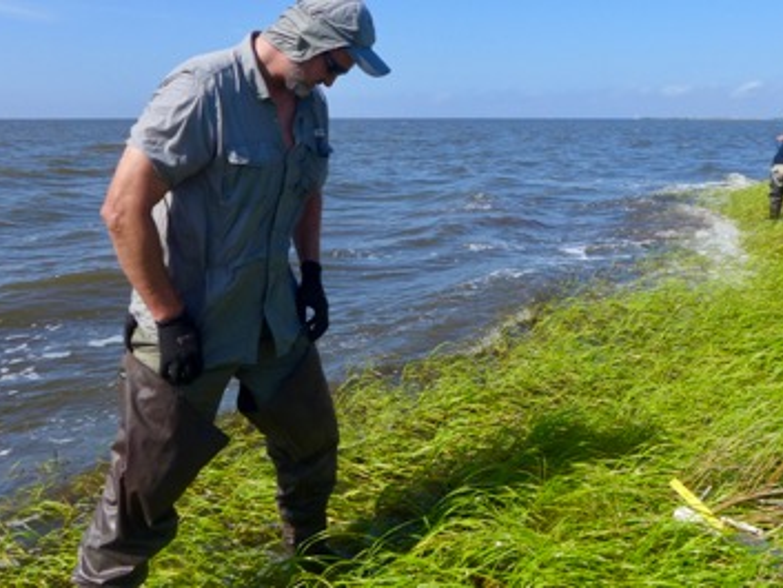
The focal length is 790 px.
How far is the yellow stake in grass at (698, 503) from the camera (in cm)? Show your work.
Edge pixels: (669, 481), (722, 528)
Actual size ≈ 27.2 cm
Size in the image = √((722 − 669)² + (528 − 481)²) = 71 px
Depth = focal length × actual size / size in the image = 790 × 27.2 / 71 = 302.6 cm
